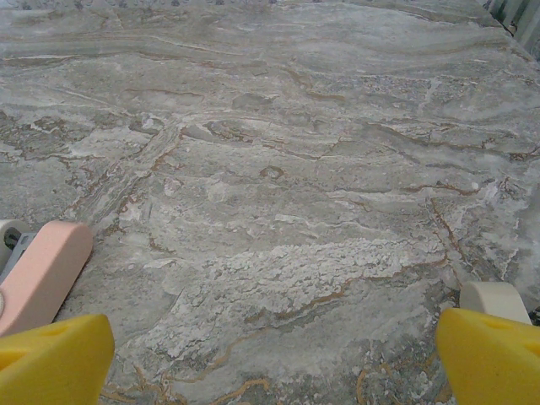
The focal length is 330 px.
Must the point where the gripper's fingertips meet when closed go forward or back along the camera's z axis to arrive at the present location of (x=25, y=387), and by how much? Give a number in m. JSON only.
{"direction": "back", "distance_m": 0.030}

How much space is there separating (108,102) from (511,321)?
28.3cm

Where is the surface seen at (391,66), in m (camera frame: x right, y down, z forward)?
(0.105, -0.119, 0.285)

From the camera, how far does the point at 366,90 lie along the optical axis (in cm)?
26.3

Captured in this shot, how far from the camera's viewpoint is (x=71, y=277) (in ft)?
0.520

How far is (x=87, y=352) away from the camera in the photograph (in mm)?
83

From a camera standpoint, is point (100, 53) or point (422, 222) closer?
point (422, 222)

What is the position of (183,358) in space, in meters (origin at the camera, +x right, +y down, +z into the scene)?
(-0.038, 0.067, 0.142)

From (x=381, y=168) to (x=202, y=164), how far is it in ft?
0.379

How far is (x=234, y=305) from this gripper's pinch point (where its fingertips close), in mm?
67

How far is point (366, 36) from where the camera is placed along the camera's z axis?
320 mm

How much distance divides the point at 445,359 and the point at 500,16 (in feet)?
1.463

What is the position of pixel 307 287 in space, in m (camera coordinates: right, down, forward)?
(0.018, 0.041, 0.161)

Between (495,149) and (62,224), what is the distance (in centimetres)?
26.3

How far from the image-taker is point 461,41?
31.0 centimetres

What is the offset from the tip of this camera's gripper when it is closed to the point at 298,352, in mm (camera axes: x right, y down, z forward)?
(11, 29, 49)

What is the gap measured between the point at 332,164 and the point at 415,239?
0.069 meters

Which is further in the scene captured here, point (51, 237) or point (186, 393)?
point (51, 237)

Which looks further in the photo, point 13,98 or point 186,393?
point 13,98

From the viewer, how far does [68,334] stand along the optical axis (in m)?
0.077

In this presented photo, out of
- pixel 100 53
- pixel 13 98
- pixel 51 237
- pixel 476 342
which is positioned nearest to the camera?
pixel 476 342

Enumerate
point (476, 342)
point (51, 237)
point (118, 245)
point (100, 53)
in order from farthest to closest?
point (100, 53), point (118, 245), point (51, 237), point (476, 342)

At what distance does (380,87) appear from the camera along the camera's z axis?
26.5 cm

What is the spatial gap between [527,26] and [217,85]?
0.355 meters

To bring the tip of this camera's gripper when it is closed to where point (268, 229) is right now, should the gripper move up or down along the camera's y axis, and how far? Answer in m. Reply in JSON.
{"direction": "up", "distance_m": 0.021}

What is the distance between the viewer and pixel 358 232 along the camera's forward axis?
180mm

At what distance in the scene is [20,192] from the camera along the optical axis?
203mm
